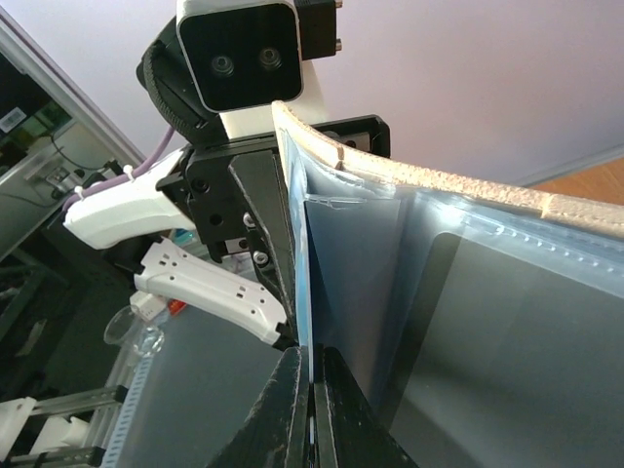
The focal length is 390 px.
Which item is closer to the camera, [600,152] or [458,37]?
[458,37]

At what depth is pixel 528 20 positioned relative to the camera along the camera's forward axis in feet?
1.743

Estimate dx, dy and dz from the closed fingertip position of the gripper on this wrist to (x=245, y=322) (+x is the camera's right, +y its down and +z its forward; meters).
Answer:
(-0.082, 0.082, 0.391)

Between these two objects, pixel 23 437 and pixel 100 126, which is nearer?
pixel 100 126

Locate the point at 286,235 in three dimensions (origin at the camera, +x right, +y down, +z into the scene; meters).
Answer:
(-0.008, 0.002, 0.137)

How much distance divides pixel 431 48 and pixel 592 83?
26.0cm

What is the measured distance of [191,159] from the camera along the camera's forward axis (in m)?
0.174

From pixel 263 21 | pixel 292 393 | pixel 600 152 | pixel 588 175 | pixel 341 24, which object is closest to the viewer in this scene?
pixel 292 393

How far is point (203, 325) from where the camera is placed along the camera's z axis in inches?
31.80

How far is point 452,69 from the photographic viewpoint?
0.583 m

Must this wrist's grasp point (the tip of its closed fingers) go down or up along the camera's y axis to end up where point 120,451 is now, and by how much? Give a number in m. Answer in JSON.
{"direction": "down", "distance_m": 0.364}

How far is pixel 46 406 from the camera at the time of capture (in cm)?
85.2

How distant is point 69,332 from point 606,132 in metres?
3.190

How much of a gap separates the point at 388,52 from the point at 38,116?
2.125 ft

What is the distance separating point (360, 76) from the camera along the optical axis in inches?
23.60

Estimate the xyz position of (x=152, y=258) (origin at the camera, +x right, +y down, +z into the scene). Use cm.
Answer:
(-19.4, 3.4, 47.3)

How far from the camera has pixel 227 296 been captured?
0.482m

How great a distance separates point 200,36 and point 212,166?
0.053 m

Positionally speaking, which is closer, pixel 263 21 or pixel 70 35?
pixel 263 21

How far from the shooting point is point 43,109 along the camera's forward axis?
714mm

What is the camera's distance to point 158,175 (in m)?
0.340

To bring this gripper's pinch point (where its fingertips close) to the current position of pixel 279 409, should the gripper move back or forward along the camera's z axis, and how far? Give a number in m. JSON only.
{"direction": "back", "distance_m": 0.031}

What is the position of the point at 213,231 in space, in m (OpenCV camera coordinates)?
(-0.049, 0.000, 0.196)

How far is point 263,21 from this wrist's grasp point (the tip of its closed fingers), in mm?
118

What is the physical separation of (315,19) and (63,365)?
2997mm

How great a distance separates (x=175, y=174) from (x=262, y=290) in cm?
22.8

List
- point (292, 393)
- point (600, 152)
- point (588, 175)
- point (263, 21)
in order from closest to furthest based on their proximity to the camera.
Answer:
point (292, 393), point (263, 21), point (588, 175), point (600, 152)
